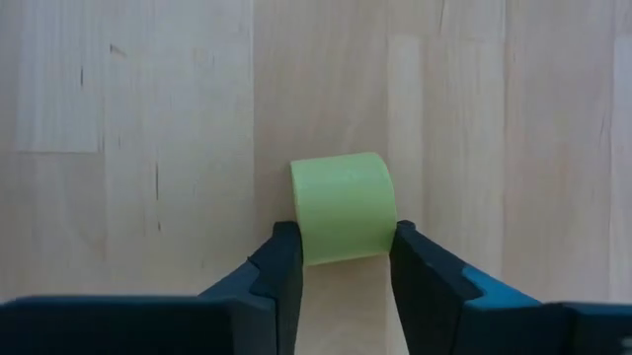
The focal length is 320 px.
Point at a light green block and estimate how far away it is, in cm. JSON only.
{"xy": [343, 185], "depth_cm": 9.6}
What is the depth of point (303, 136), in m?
0.106
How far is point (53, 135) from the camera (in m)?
0.095
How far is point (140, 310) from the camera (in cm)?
3.5
